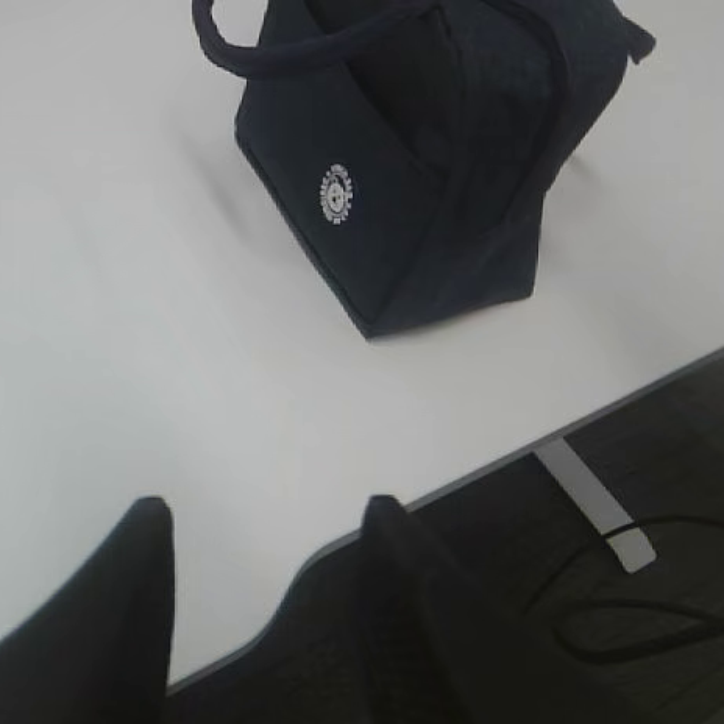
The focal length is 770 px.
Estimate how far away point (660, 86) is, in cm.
65.7
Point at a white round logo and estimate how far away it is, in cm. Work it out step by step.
Position in the image: (334, 195)
Edges: (336, 164), (336, 223)
Span in pixels = 223 - 164 = 59 px
Real span ≈ 3.5 cm
Depth = focal length · real span / span in pixels = 770 · 3.5 / 59 = 45.7 cm
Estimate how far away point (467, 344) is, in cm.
49.1
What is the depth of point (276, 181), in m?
0.528
